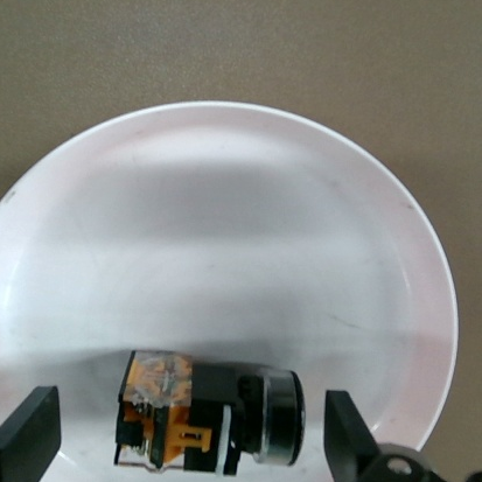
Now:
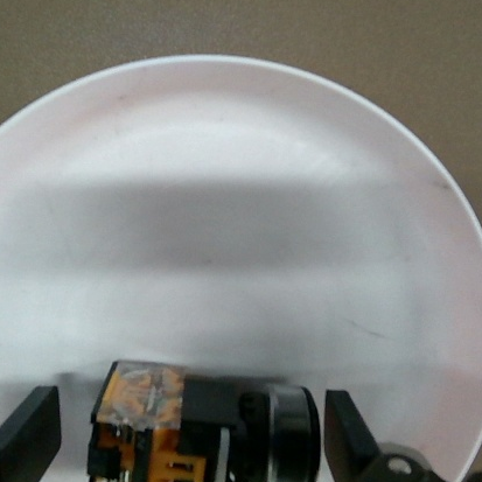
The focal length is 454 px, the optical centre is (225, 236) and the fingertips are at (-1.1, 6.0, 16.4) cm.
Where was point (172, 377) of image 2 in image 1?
[182, 363]
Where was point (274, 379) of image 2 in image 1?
[267, 365]
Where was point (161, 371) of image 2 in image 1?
[173, 359]
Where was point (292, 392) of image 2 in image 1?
[282, 375]
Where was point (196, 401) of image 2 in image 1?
[203, 383]
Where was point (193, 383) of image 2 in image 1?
[199, 368]
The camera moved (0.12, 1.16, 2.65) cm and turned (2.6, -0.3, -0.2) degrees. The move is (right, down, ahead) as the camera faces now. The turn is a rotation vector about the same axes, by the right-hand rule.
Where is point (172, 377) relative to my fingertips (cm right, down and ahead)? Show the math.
In image 1: (182, 363)
Lens distortion: small
Without the rotation = (182, 363) rotated by (-2.6, 0.3, 0.2) degrees = (183, 385)
Parallax in x = 183 − 172 = 11 px
Pixels from centre = 183 − 225 = -42 px
Depth = (focal length × move right − pixels from centre × move ahead) / parallax = (454 × 0.12 − (-42) × 2.65) / 11 = (54.48 − (-111.3)) / 11 = 165.78 / 11 = 15.1 cm
Right of the camera = (x − centre x) × depth / focal length = (172 − 225) × 15.1 / 454 = -1.8 cm
Down from the camera = (y − centre y) × depth / focal length = (377 − 236) × 15.1 / 454 = 4.7 cm
Offset = (right, down, depth) − fingertips = (-1.8, 4.7, 15.1) − (-1.1, 6.0, 16.4) = (-0.7, -1.3, -1.3) cm
Between the fingers? maybe
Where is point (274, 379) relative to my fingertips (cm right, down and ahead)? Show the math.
In image 1: (267, 365)
Lens distortion: small
Without the rotation = (267, 365) rotated by (-2.6, 0.3, 0.2) degrees = (270, 388)
Parallax in y = 388 − 379 = 9 px, too small to triangulate
Estimated depth ≈ 16.0 cm
Right of the camera = (x − centre x) × depth / focal length = (274 − 225) × 16.0 / 454 = 1.7 cm
Down from the camera = (y − centre y) × depth / focal length = (379 − 236) × 16.0 / 454 = 5.0 cm
Offset = (right, down, depth) − fingertips = (1.7, 5.0, 16.0) − (-1.1, 6.0, 16.4) = (2.8, -1.0, -0.4) cm
Between the fingers? maybe
